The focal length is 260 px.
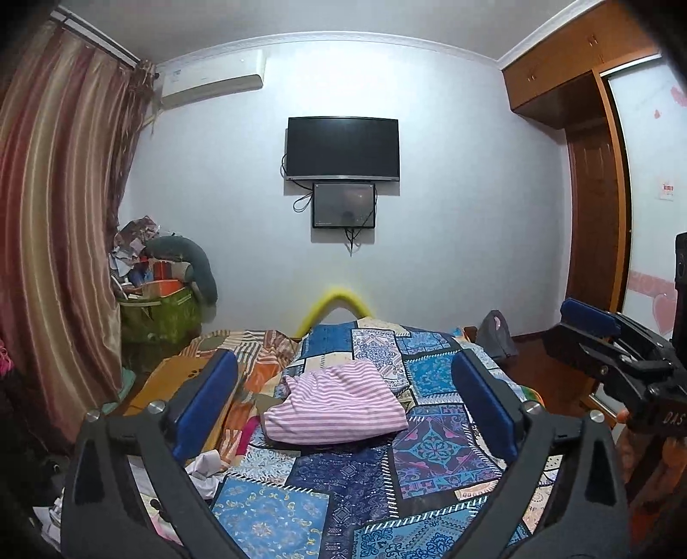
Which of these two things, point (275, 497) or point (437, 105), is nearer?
point (275, 497)

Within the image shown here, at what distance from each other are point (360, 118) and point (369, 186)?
1.580 feet

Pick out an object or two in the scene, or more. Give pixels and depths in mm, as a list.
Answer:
- pants [338,408]: 523 mm
- bed [429,451]: 439 mm

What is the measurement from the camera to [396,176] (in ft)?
5.22

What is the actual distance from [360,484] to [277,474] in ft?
0.52

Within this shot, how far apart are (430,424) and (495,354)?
137.3 cm

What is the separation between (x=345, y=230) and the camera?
170.4 centimetres

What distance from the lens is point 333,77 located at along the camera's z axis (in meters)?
1.49

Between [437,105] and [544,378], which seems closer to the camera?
[544,378]

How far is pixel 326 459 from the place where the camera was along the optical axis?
1.491 feet

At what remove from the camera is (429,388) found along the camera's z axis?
2.201 ft

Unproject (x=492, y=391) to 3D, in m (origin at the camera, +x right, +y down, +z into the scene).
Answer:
(0.068, 0.053, 0.099)

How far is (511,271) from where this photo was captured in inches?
72.60

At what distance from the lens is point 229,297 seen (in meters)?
1.73

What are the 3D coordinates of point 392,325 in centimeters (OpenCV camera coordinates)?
(20.2, 20.4, 109.3)

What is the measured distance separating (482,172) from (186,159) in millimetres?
2196

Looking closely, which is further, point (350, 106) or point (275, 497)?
point (350, 106)

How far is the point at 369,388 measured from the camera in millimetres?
588
